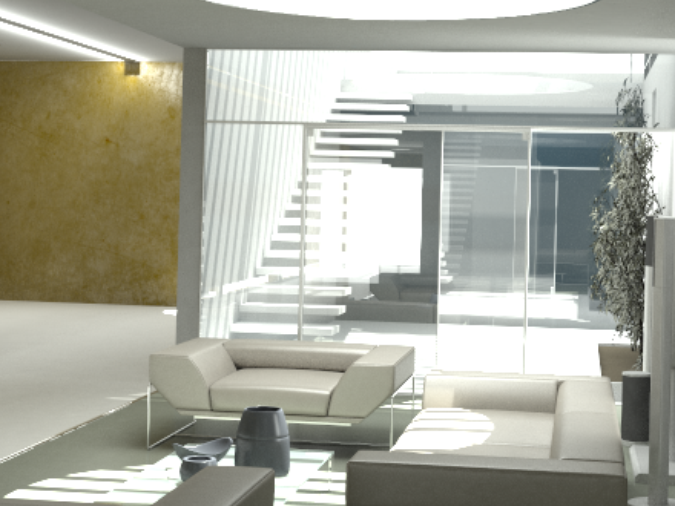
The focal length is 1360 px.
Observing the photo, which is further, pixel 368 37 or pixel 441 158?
pixel 441 158

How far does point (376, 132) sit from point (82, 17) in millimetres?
4633

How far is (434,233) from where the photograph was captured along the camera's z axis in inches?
416

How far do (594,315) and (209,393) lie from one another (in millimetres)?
9171

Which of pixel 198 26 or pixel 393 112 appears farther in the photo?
pixel 393 112

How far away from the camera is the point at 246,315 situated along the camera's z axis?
10.9m

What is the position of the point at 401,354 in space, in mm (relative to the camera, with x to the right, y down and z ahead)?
(392, 622, 8366)

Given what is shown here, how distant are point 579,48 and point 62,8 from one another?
5531 mm

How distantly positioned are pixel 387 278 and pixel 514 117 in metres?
1.60

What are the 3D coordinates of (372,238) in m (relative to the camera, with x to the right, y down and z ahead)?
(0.27, -0.12, 10.65)

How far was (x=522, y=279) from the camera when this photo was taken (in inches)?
412

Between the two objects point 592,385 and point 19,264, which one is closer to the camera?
point 592,385

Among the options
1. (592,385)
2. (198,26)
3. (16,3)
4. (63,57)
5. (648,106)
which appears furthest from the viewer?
(63,57)

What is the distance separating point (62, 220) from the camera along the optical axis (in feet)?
61.3

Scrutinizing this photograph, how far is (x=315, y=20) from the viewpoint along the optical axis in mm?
8976

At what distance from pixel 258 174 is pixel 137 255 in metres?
7.96

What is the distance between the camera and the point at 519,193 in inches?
411

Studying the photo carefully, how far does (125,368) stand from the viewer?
11.9 metres

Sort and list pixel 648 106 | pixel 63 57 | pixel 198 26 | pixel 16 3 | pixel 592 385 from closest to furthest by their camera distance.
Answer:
pixel 592 385
pixel 198 26
pixel 648 106
pixel 16 3
pixel 63 57

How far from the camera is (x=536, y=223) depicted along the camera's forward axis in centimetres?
1652

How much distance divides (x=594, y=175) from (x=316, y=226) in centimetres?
656

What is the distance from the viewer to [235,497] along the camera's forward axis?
4366mm

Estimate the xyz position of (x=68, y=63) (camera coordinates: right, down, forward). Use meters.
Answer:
(-3.67, -2.59, 18.57)
